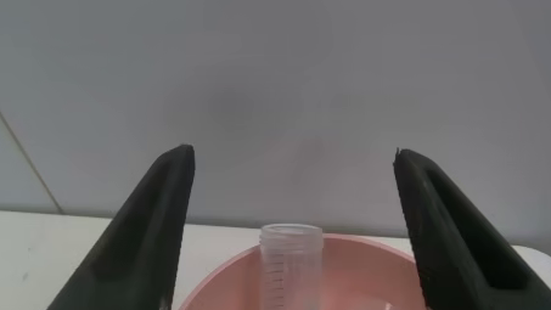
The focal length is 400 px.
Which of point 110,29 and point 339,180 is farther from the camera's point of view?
point 339,180

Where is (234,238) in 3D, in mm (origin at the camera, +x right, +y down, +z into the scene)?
(-31, 63, 293)

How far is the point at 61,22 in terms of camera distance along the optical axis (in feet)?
0.667

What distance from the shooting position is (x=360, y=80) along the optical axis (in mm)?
214

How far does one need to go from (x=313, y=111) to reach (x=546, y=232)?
7.75 inches

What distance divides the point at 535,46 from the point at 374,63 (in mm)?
75

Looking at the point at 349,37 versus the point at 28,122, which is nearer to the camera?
the point at 349,37

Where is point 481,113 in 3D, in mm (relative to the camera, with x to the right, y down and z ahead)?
(113, -22, 221)

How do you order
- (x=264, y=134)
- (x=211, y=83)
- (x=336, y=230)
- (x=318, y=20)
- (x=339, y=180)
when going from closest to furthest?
(x=318, y=20) < (x=211, y=83) < (x=264, y=134) < (x=339, y=180) < (x=336, y=230)

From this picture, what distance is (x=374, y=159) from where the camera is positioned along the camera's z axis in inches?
9.86

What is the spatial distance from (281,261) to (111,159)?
0.148 m

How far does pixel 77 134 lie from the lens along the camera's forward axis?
256 millimetres

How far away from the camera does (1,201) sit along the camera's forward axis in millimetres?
314

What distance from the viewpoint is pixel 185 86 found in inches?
8.84

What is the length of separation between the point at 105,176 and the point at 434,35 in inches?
9.09

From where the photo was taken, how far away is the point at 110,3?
0.195m

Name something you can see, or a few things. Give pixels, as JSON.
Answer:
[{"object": "empty clear tube", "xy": [290, 309]}]

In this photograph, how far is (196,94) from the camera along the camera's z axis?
22.7 cm
